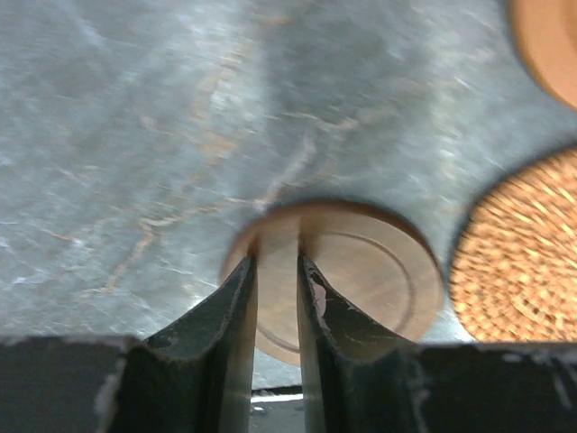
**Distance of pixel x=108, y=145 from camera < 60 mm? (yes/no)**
No

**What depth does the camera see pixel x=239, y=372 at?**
Approx. 94 mm

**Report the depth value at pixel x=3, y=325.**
Approx. 196 mm

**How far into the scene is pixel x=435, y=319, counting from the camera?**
Approx. 168 mm

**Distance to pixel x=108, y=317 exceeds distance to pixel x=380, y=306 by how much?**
Approx. 26 mm

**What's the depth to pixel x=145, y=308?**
Approx. 180 mm

